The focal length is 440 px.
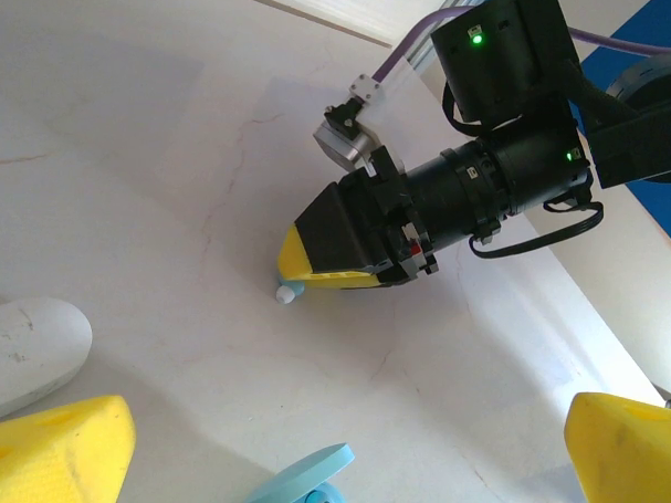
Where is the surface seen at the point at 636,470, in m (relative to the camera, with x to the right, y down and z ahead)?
(0.051, 0.037, 0.072)

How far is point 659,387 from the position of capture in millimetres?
634

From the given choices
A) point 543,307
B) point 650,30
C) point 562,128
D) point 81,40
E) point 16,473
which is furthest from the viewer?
point 650,30

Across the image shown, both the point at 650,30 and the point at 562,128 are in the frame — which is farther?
the point at 650,30

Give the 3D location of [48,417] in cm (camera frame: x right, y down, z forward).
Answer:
(-5.4, 3.1, 8.1)

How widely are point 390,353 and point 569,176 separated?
17.6 centimetres

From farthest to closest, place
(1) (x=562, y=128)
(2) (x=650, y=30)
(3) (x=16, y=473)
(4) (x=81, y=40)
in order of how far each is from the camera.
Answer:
(2) (x=650, y=30), (4) (x=81, y=40), (1) (x=562, y=128), (3) (x=16, y=473)

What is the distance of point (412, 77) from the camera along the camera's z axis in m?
0.77

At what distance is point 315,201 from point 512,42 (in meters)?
0.14

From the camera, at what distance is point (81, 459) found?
0.08 meters

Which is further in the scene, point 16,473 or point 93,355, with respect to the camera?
point 93,355

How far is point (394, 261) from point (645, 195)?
0.56 meters

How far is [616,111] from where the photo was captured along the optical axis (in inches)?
8.65

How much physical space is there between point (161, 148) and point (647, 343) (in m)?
0.71

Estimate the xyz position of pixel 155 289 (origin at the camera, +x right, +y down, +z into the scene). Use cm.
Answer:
(-10.5, 2.2, 25.5)

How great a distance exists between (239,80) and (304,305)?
0.839 ft

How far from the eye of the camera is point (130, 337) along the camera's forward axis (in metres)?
0.23

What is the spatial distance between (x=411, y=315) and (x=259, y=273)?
0.475 feet

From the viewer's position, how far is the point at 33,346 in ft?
0.58

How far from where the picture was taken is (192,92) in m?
0.38

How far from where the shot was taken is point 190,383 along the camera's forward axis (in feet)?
0.77

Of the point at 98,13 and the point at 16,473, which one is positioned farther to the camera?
the point at 98,13

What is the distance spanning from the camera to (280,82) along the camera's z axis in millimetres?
482
